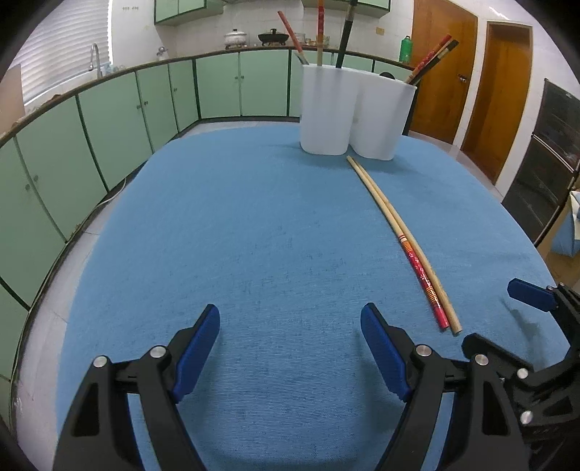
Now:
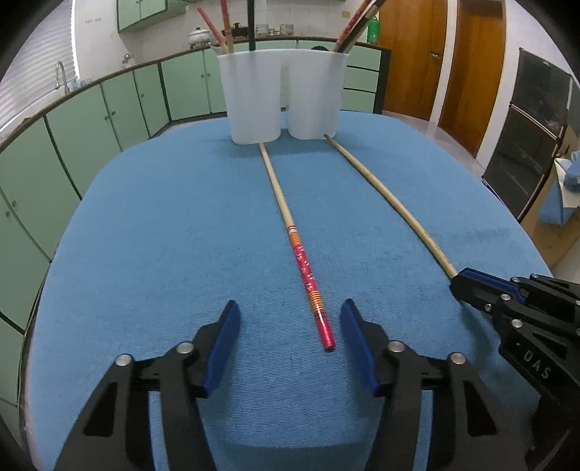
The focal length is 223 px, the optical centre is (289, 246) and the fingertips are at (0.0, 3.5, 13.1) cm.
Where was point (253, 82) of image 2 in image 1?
[334, 97]
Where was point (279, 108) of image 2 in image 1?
[350, 125]
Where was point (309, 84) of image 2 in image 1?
[379, 108]
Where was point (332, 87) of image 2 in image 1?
[399, 114]
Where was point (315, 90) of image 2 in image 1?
[384, 115]
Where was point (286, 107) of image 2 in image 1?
[355, 125]
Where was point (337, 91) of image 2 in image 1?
[402, 117]
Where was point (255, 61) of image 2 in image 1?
[340, 77]
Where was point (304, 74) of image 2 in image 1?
[377, 98]
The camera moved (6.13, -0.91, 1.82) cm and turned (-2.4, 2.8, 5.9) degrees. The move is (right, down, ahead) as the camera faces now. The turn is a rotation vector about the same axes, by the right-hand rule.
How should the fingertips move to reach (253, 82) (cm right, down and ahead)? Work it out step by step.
Match in image 1: (334, 97)
Lens distortion: too large to triangulate
Estimated depth ≈ 18.8 cm
Right of the camera ≈ -3.9 cm
Down from the camera ≈ -17.5 cm
Offset = (right, down, depth) - fingertips = (-3.9, -17.5, 18.8) - (0.0, 3.5, 13.1) = (-3.9, -21.0, 5.7) cm
Between the fingers? no
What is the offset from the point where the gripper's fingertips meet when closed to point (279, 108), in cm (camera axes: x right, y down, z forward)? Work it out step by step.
Match in image 1: (350, 125)
Lens distortion: too large to triangulate
Estimated depth ≈ 23.1 cm
Right of the camera ≈ -1.2 cm
Down from the camera ≈ -16.6 cm
Offset = (right, down, depth) - fingertips = (-1.2, -16.6, 23.1) - (0.0, 3.5, 13.1) = (-1.2, -20.1, 10.0) cm
Between the fingers? no
